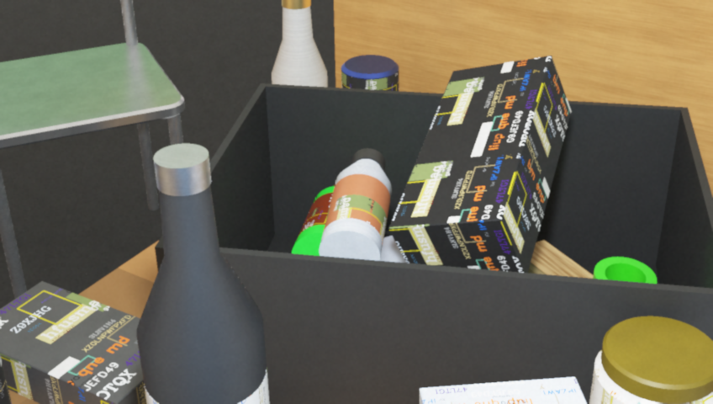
Query: How far is the point at (625, 29) from where the picture was taken?
A. 501.5 centimetres B. 104.8 centimetres C. 229.3 centimetres
Result: B
Query: How far is the point at (552, 244) from where the picture was taken?
A. 99.2 centimetres B. 215.3 centimetres C. 467.0 centimetres
Result: A
Query: How far is the bottle at (358, 209) from where the picture was taken?
A. 79.7 centimetres B. 138.2 centimetres
Result: A
